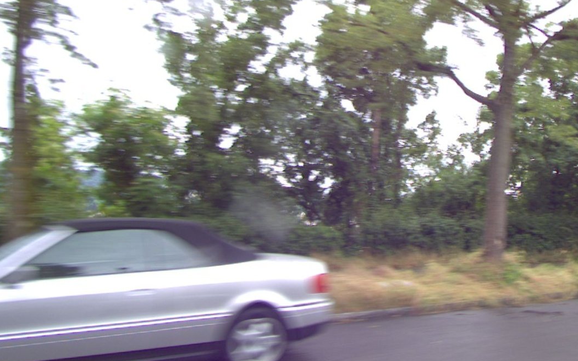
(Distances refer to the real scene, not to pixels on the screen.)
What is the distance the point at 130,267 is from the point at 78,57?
551 centimetres

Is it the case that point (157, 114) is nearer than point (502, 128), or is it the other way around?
point (502, 128)

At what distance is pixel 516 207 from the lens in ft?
56.1

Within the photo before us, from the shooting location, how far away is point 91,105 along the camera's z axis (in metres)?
13.4

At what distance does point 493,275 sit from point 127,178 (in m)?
8.06

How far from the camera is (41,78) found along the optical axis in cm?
866

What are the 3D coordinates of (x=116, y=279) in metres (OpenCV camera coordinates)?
(-1.33, 0.75, 4.43)

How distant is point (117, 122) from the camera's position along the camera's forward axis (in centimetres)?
1253

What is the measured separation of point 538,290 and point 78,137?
11881mm

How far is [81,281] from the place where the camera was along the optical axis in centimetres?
432

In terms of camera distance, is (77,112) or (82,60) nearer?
(82,60)

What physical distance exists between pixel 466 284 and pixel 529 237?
7559mm

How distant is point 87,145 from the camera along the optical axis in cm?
1235

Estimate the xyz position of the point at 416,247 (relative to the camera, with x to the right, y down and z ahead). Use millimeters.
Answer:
(3258, 1639, 13447)

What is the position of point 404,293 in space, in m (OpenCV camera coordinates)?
(1.75, 1.64, 8.00)

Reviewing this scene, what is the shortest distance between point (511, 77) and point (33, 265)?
868 cm

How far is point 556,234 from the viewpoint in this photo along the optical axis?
15288mm

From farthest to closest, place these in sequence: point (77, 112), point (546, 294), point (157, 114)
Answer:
point (77, 112), point (157, 114), point (546, 294)

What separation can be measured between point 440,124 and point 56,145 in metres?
13.1

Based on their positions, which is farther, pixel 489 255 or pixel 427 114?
pixel 427 114

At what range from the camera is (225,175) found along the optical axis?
1222 centimetres

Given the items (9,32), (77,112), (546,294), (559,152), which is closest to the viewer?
(9,32)

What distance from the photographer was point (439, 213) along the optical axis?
13825mm
